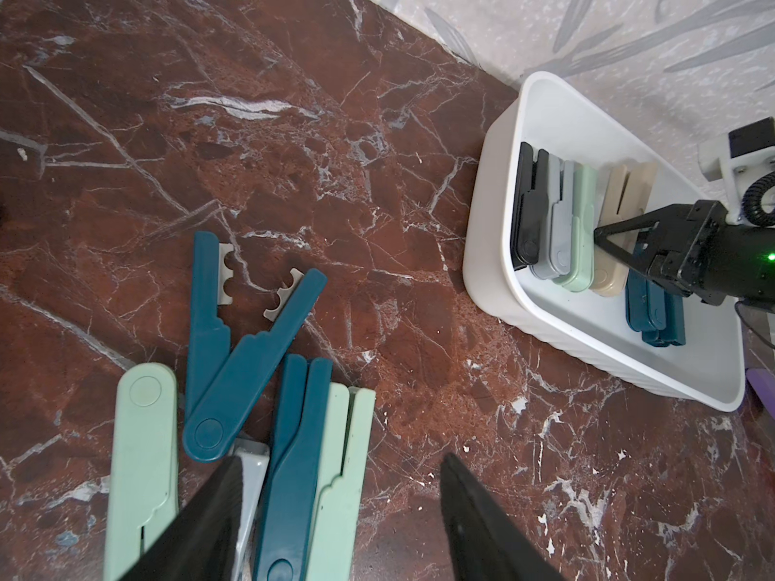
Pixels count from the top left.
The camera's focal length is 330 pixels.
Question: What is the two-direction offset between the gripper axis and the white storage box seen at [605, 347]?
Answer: The gripper should go 22.9 centimeters right and 8.1 centimeters down.

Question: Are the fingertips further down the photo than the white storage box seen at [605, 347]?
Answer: Yes.

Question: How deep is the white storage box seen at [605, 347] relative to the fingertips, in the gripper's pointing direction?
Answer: That'd be 16.6 centimeters.

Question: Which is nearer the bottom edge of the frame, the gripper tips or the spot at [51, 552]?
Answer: The spot at [51, 552] is closer to the bottom edge than the gripper tips.

